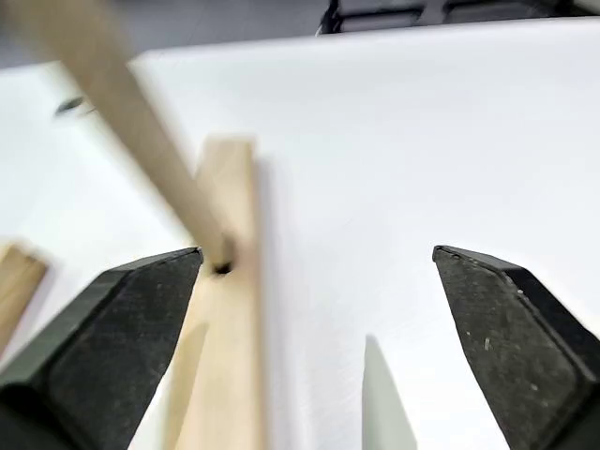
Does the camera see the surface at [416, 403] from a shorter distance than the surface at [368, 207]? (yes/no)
yes
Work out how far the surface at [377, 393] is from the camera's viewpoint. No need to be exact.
around 12cm
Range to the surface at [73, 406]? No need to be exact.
around 5cm
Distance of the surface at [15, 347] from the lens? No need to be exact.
around 15cm
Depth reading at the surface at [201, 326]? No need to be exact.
around 13cm
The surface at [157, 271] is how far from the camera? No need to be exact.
around 8cm
